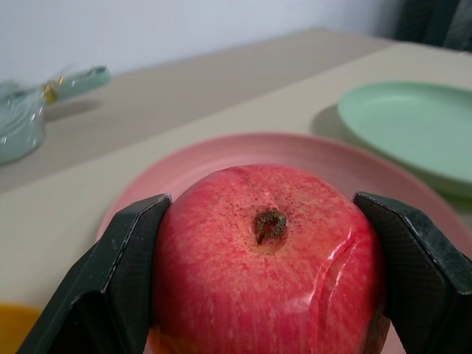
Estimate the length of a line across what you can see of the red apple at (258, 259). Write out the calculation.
Actual size ≈ 5.8 cm
Endpoints: (155, 259), (379, 259)
Size in the image = 379 − 155 = 224 px
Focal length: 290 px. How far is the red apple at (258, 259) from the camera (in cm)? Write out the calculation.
Distance = focal length × actual size ÷ size in the image = 290 × 5.8 ÷ 224 = 7.5 cm
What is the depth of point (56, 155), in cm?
28.0
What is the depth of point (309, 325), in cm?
6.0
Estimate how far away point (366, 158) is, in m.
0.217
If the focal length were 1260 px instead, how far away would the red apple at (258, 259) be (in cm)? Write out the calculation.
Distance = focal length × actual size ÷ size in the image = 1260 × 5.8 ÷ 224 = 32.6 cm
